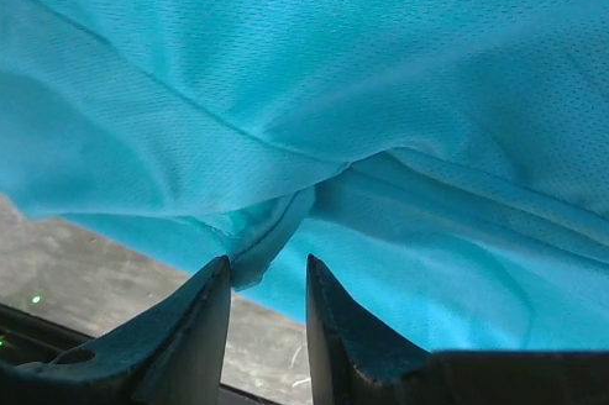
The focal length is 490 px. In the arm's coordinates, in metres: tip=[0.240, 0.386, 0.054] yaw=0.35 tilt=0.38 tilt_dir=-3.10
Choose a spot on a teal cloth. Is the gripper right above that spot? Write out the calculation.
Teal cloth: pixel (420, 103)
Where the gripper would land: (283, 238)
Gap right in the picture: about 0.033 m
Gap up in the picture: about 0.053 m
Picture right, in the arm's axes = (cos(yaw), sin(yaw)) = (cos(0.35), sin(0.35)) = (0.939, 0.343)
Picture up, in the arm's axes = (-sin(yaw), cos(yaw)) = (-0.343, 0.939)
Move = gap right * picture right + gap up * picture up = 0.033 * (0.939, 0.343) + 0.053 * (-0.343, 0.939) = (0.013, 0.061) m
Target = tip + move = (0.240, 0.386) + (0.013, 0.061) = (0.253, 0.447) m
Distance to move = sqrt(0.013^2 + 0.061^2) = 0.062 m
Lined up (within 0.02 m)? 0.062 >= 0.02, so no
